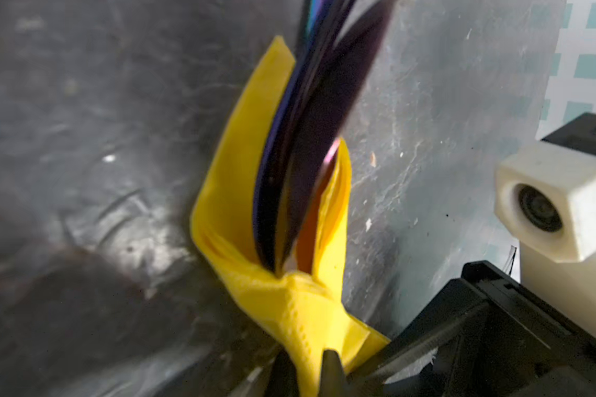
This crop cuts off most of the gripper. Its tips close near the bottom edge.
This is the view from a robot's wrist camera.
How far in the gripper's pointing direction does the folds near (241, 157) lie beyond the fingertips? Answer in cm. 0.9
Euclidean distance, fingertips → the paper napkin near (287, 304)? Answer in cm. 2.8
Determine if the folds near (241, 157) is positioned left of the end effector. yes
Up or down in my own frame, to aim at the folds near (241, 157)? up
